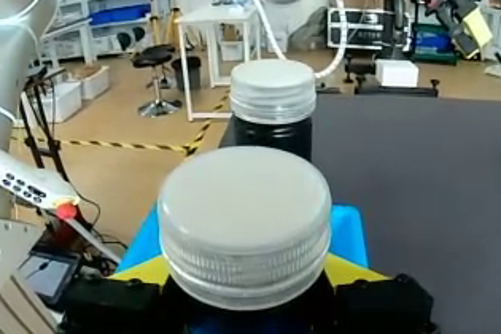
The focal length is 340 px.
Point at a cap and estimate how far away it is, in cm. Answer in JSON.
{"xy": [244, 210], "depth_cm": 7.5}
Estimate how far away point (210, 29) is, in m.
2.778
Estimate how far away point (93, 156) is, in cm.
196.3
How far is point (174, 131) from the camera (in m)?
2.221
